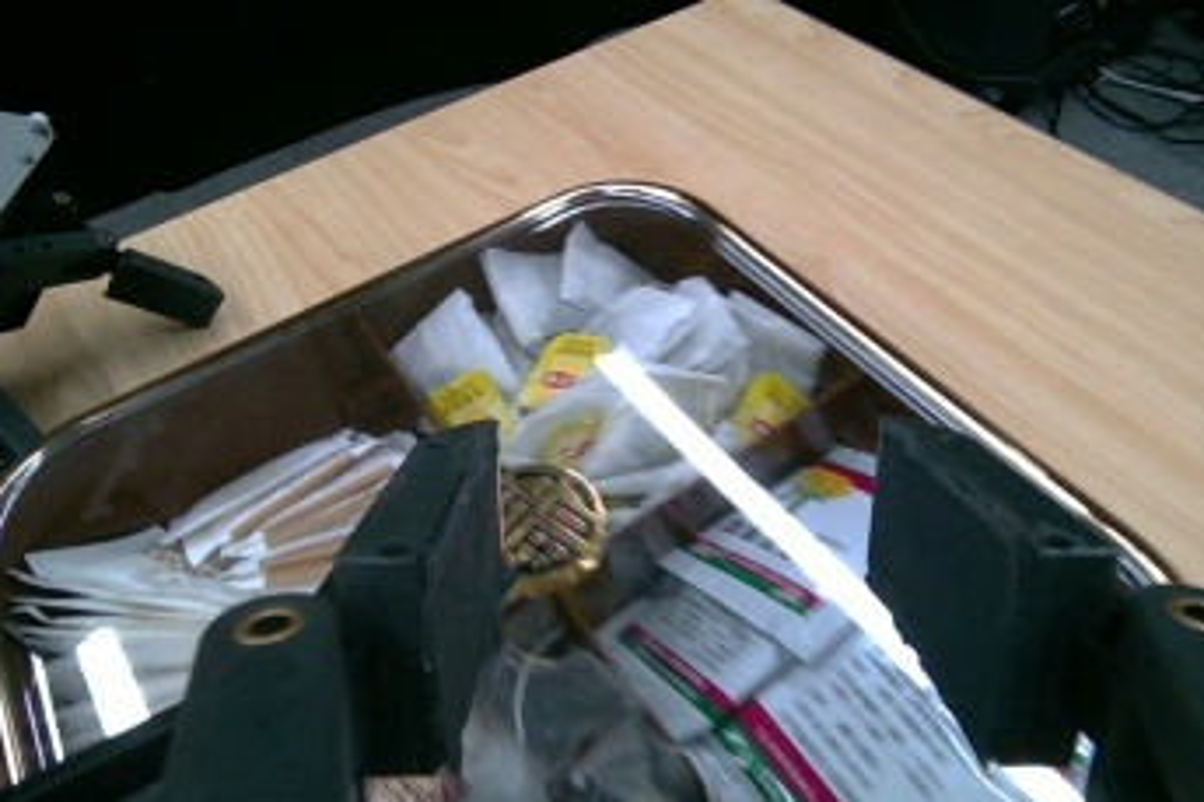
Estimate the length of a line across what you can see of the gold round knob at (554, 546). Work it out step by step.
Real size ≈ 3.1 cm
Edge pixels: (554, 467), (554, 593)
Apparent size = 593 - 467 = 126 px
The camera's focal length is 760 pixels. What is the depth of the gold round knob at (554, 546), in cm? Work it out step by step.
Depth = focal length * real size / apparent size = 760 * 3.1 / 126 = 18.7 cm
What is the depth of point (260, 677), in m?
0.06
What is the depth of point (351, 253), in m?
0.37
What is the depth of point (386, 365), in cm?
26.5
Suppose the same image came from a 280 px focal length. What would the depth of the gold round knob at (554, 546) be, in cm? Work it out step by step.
Depth = focal length * real size / apparent size = 280 * 3.1 / 126 = 6.9 cm
